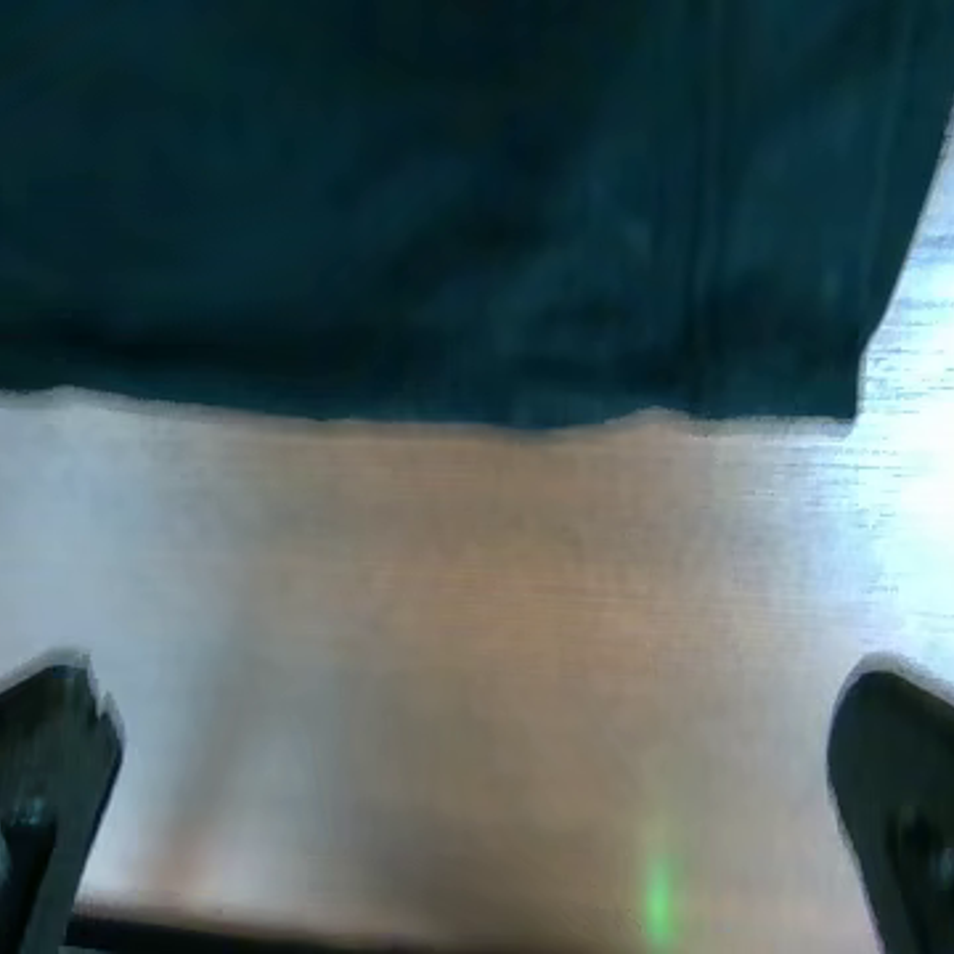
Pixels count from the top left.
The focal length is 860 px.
lateral/vertical alignment correction for the dark garment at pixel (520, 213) 8 millimeters right; 53 millimeters up.
How far away does the dark garment sit from the point where this was shot? 133 millimeters.
